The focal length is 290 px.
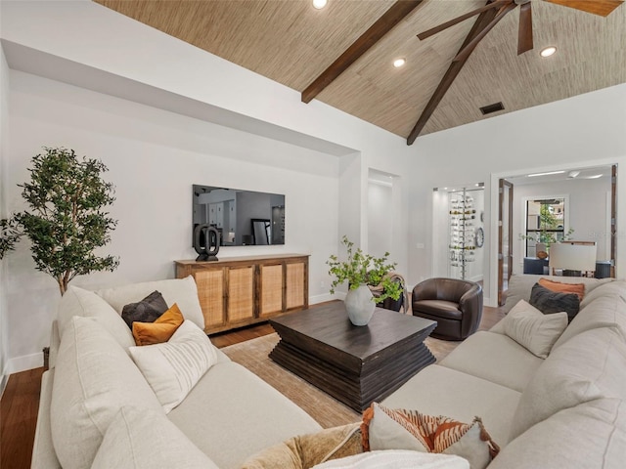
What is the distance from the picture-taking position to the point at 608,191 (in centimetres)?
631

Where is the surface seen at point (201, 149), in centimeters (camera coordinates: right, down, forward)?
(-151, -114, 386)

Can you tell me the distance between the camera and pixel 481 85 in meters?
4.60

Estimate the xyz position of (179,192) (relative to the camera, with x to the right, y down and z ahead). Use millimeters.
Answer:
(-1717, -534, 3684)

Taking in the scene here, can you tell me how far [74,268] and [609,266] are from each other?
663 cm

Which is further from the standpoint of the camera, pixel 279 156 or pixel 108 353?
pixel 279 156

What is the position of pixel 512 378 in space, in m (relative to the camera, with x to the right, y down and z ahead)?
(1.18, 0.86, 1.70)

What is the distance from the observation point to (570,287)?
8.05ft

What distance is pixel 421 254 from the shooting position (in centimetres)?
619

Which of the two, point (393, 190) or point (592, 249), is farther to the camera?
point (393, 190)

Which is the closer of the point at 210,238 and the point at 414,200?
the point at 210,238

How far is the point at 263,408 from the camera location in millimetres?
1365

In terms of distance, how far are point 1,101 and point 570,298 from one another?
15.4 ft

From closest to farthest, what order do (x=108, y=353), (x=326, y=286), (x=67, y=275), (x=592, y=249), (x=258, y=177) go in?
(x=108, y=353), (x=67, y=275), (x=592, y=249), (x=258, y=177), (x=326, y=286)

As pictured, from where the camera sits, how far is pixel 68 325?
1248mm

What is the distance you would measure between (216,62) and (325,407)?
12.4 ft

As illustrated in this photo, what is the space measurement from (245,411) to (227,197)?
10.4ft

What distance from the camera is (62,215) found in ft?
7.68

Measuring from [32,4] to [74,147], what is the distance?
3.87 ft

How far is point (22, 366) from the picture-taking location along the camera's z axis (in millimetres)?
2721

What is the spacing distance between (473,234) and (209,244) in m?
5.90

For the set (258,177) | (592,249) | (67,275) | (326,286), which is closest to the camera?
(67,275)

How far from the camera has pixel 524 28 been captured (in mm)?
2799
